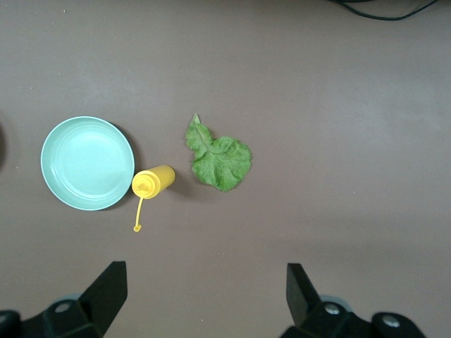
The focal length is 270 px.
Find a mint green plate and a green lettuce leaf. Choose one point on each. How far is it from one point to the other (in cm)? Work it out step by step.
Mint green plate: at (87, 155), depth ≈ 58.4 cm
Green lettuce leaf: at (221, 163), depth ≈ 57.3 cm
Gap in the image plane ≈ 29.1 cm
Depth gap = 58.4 - 57.3 = 1.1 cm
Straight-line distance = √(gap in the image plane² + depth gap²) = √(29.1² + 1.1²) = 29.1 cm
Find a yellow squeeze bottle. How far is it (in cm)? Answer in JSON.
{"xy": [152, 181], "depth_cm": 44.0}
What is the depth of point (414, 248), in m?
0.596
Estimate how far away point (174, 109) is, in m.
0.572
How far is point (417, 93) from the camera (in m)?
0.557
